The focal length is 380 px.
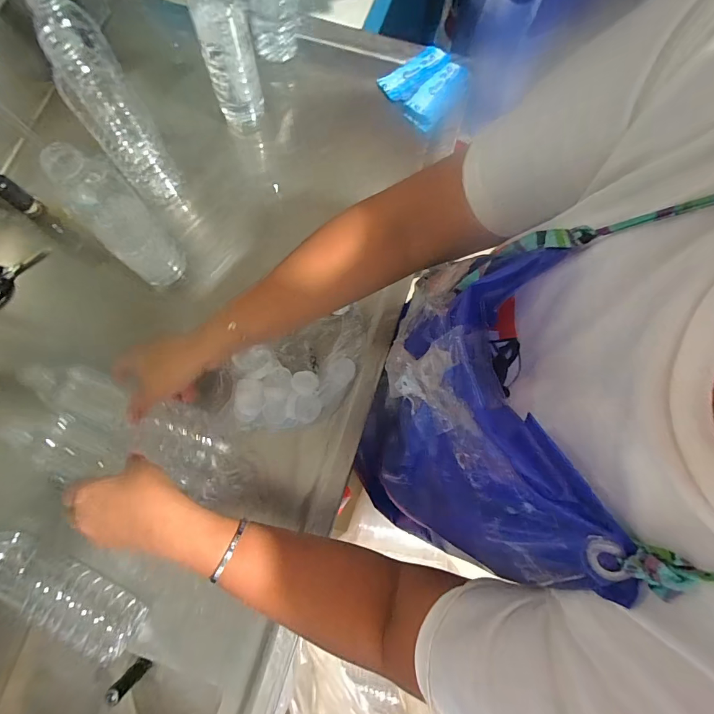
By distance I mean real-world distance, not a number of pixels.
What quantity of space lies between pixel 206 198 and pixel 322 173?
0.170 metres

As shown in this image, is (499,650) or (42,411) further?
(42,411)

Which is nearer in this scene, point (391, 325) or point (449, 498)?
point (449, 498)

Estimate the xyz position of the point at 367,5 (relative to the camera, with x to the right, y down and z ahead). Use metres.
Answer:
(0.019, -0.636, 0.689)

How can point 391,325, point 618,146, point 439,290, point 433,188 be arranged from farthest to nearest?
point 391,325, point 433,188, point 439,290, point 618,146

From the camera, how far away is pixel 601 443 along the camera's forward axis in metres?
0.163

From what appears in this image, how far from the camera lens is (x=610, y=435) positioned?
0.526ft

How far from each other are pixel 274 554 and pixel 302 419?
0.581 feet

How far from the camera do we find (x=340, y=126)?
0.584 meters

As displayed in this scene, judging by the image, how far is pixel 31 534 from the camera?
0.422 meters

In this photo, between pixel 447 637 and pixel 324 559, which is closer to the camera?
pixel 447 637

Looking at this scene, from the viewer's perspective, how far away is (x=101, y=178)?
336mm

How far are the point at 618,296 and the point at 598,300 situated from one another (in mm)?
10

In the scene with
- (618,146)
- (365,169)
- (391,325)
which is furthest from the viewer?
(365,169)

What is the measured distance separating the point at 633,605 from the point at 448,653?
115mm

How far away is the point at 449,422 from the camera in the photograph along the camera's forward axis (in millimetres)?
221

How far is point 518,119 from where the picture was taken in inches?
9.18

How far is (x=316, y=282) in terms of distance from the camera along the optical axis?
33.9cm

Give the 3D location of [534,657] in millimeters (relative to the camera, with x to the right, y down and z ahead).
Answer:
(83, 141, 176)

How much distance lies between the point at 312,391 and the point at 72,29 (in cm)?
44.4

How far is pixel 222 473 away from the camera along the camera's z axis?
45.0 centimetres

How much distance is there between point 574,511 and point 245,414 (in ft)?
1.226

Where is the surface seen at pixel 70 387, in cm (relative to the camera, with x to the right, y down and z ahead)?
(-31.2, 3.4, 40.1)
